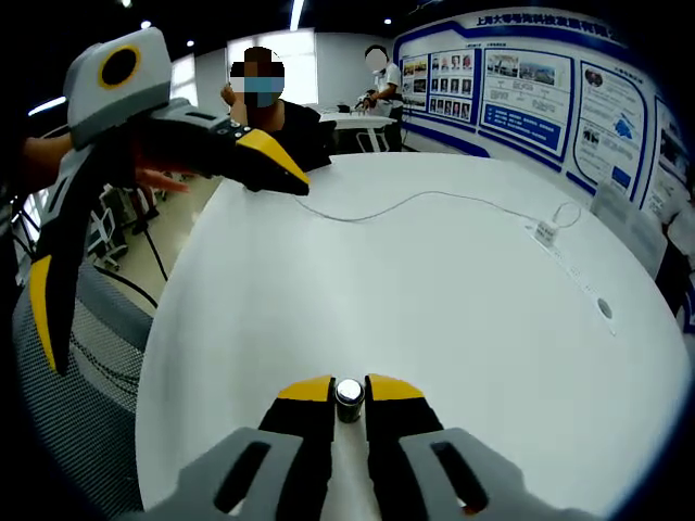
### Could you estimate how much farther point (376,232) is from the camera than point (422,294)? (Unit: inches) Digits only.
3.2

### Find the depth of point (500,418). (Unit: inches) Digits only.
4.8

### How much distance lies between point (376,232) and point (422,294), point to point? (Unit: inches) Digits only.
4.6

### Point (218,227) vs point (451,317): is the first one farther from the camera? Write 1 for yes and 0 for no.
1

